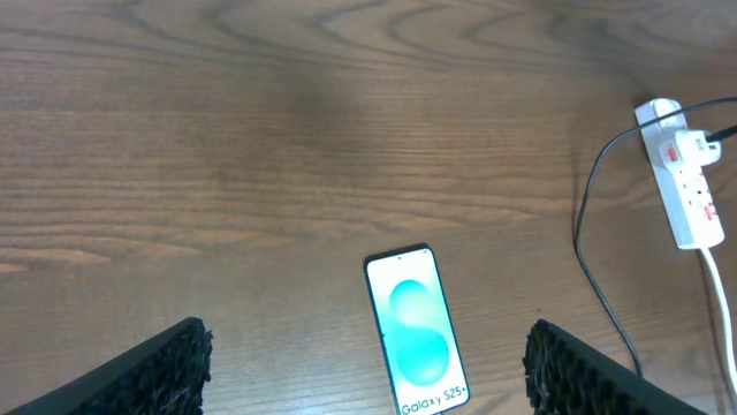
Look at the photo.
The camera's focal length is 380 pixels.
Distance from pixel (438,159) to the socket at (682,189)?

0.336 metres or so.

The phone at (417,329) vs the socket at (682,189): is the first one farther from the camera?

no

Could you figure out which of pixel (438,159) and pixel (141,203) is farther away?

Pixel (438,159) is the more distant one.

How much is the distance from the phone at (417,329) to pixel (112,127)?

The distance is about 0.348 metres.

Relative to the camera, is pixel (112,127) nearer than pixel (564,315)?

yes

